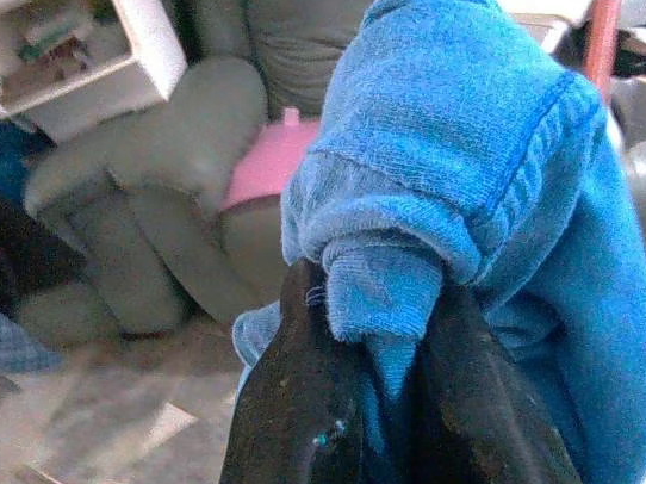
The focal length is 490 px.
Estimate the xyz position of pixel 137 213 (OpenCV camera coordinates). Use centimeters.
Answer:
(-38.4, -5.8, 100.6)

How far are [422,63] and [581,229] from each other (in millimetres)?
42

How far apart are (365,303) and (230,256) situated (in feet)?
3.223

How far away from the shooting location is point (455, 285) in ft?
0.247

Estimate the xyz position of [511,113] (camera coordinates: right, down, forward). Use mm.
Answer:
(29, -20, 73)

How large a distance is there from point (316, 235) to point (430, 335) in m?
0.024

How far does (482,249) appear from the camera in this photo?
0.234 feet

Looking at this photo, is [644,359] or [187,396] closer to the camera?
[644,359]

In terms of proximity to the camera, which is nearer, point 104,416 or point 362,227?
point 362,227

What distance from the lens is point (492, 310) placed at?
0.095 meters

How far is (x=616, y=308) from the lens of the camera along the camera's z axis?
3.37 inches

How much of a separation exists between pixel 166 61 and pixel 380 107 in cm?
122.9

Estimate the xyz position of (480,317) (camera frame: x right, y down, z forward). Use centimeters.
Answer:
(2.3, 1.1, 7.1)

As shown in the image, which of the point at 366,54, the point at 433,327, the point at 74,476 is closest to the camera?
the point at 433,327

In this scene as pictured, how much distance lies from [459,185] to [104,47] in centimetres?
120.1

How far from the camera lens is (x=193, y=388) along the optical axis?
1.128 metres

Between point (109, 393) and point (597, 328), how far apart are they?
1.265m

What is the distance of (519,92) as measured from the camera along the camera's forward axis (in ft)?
0.247

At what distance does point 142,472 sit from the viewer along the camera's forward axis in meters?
1.002

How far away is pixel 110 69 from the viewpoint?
3.302ft

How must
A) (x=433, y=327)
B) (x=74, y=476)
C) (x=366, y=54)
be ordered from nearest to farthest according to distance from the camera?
(x=433, y=327), (x=366, y=54), (x=74, y=476)

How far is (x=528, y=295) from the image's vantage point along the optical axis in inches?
3.73
